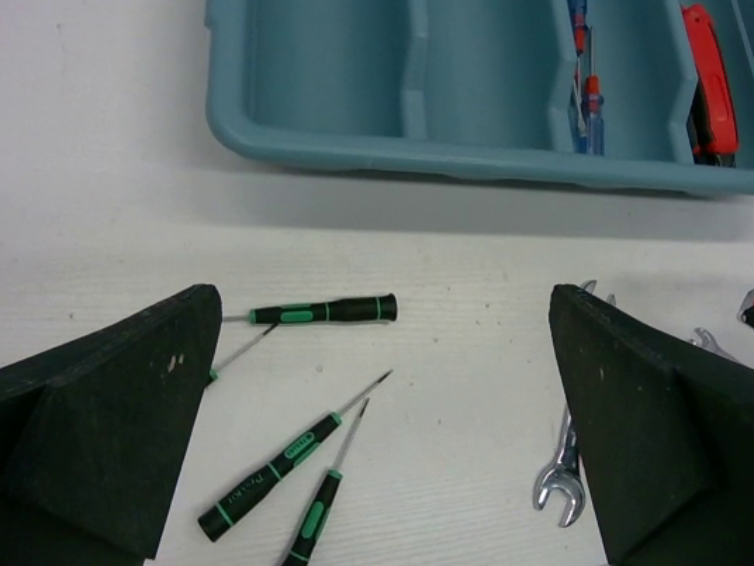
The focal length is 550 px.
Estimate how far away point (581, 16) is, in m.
0.513
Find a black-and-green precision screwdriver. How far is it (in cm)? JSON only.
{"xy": [246, 496], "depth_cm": 31.7}
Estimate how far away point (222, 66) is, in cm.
30.6
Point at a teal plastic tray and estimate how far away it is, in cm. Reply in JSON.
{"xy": [390, 24], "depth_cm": 41.3}
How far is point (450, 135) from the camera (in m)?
0.433
